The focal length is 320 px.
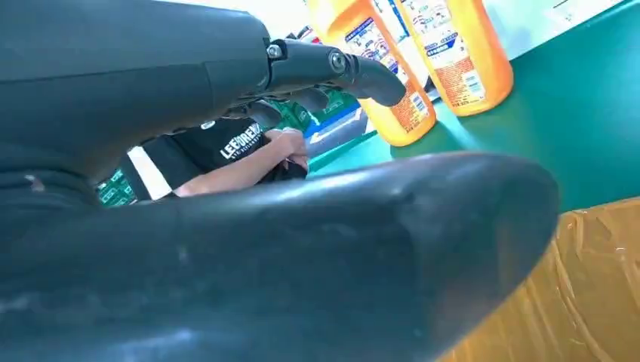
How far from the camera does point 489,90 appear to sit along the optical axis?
41.5 centimetres

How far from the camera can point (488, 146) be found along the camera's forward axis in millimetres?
382

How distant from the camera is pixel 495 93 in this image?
417 mm
